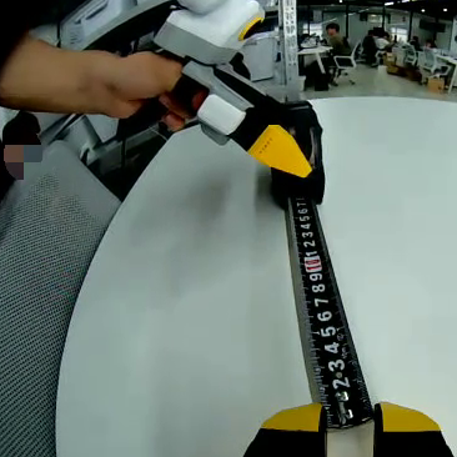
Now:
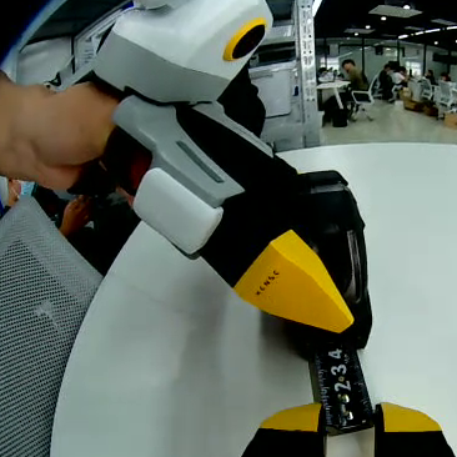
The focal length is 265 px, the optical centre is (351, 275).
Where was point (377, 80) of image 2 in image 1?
[361, 45]
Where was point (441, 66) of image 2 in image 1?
[427, 33]
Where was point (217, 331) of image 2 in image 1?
[222, 208]
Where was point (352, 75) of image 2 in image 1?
[335, 41]
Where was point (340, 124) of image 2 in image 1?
[321, 88]
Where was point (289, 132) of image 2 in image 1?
[272, 94]
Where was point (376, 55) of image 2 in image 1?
[360, 21]
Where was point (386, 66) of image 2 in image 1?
[370, 32]
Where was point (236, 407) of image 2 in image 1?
[234, 243]
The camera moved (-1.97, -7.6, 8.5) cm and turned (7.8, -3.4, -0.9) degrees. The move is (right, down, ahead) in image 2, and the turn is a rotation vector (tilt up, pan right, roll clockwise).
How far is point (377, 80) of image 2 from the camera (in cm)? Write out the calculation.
In image 1: (361, 45)
Lens distortion: too large to triangulate
Estimated depth ≈ 439.8 cm
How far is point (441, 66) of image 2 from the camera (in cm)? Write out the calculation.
In image 1: (427, 33)
Lens distortion: too large to triangulate
Estimated depth ≈ 420.7 cm
